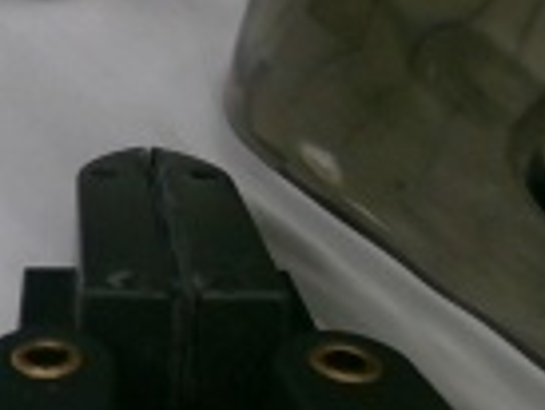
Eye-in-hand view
Of point <9, 173> and point <177, 308>, the one farther from the camera is point <9, 173>.
Of point <527, 169> and point <29, 173>, the one sitting further away is point <29, 173>.
The z-distance from the camera to point <220, 141> is 12.2 cm.
Measured from the camera, point <487, 89> is 8.7 cm away.
The distance between the lens and point <184, 320> is 7.1 cm.
